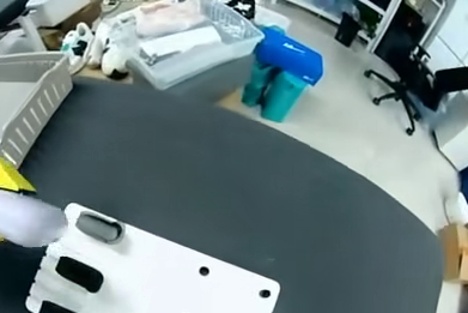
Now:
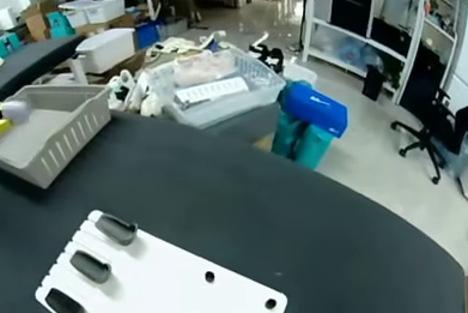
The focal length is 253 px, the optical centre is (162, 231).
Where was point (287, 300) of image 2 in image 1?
[280, 288]
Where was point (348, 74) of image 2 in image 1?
[321, 19]
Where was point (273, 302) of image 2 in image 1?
[267, 292]
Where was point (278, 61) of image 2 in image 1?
[250, 7]
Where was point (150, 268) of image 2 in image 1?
[142, 266]
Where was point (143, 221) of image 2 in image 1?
[126, 213]
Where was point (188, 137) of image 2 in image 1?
[161, 105]
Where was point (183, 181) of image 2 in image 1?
[165, 161]
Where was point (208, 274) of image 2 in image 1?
[203, 269]
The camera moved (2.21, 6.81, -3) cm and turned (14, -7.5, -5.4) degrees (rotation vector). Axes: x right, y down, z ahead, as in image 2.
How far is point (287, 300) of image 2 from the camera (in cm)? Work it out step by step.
Same point in image 1: (280, 288)
Lens distortion: too large to triangulate
Estimated depth ≈ 27.4 cm
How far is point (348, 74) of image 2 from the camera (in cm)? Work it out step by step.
Same point in image 1: (321, 19)
Lens distortion: too large to triangulate
Estimated depth ≈ 183.7 cm
